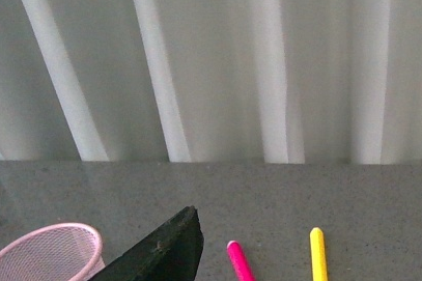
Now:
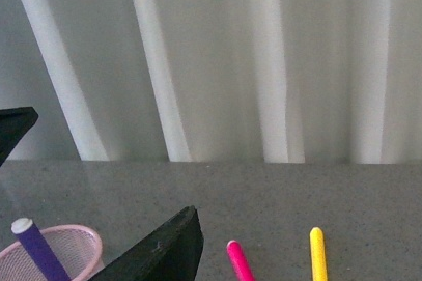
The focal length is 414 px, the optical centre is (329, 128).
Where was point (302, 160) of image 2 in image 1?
[302, 160]
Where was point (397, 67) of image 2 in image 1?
[397, 68]
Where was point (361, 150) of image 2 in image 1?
[361, 151]
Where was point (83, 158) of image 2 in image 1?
[83, 158]
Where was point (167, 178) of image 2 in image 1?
[167, 179]
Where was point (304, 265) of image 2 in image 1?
[304, 266]
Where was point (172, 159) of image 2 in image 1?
[172, 159]
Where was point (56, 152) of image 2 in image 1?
[56, 153]
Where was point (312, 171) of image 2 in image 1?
[312, 172]
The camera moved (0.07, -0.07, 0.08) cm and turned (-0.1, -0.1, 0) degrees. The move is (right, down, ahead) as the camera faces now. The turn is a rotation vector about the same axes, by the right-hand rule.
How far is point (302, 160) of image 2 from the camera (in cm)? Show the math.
In image 1: (302, 160)
Lens distortion: small
Without the rotation = (302, 160) rotated by (0.1, 0.1, 0) degrees = (303, 159)
Shift in x = 303 - 302 = 1 px, too small to triangulate
Depth ≈ 66.2 cm
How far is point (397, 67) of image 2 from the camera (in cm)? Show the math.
In image 1: (397, 68)
Lens distortion: small
Without the rotation = (397, 68) rotated by (0.1, 0.1, 0) degrees = (398, 67)
Shift in x = 398 - 397 = 1 px, too small to triangulate
Depth ≈ 58.0 cm
